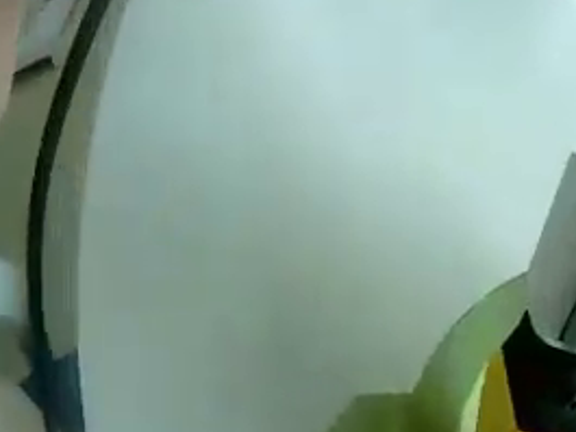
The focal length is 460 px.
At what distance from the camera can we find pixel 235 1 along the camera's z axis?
0.461 m

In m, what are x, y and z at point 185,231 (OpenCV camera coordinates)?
(-0.062, 0.007, 0.273)

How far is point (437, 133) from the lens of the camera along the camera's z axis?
0.973ft

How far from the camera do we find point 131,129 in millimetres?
344

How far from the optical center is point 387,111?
12.43 inches

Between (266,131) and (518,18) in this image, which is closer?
(266,131)

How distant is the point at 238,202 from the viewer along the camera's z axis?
0.280m

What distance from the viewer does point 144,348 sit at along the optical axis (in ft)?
0.757

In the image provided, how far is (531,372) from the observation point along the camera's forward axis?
0.250 ft

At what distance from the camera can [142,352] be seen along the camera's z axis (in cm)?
22.9

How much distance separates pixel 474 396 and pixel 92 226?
25.7 cm

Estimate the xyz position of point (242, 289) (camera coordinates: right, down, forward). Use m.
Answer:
(-0.025, 0.038, 0.243)

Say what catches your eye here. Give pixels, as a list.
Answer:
- black cable (35, 235)

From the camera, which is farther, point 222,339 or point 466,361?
point 222,339

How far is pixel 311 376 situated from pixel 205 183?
0.472 feet

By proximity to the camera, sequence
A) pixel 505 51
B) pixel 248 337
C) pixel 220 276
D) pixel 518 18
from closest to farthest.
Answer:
pixel 248 337 → pixel 220 276 → pixel 505 51 → pixel 518 18

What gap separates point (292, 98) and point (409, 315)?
0.189 meters

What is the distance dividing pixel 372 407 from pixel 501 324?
4.9cm
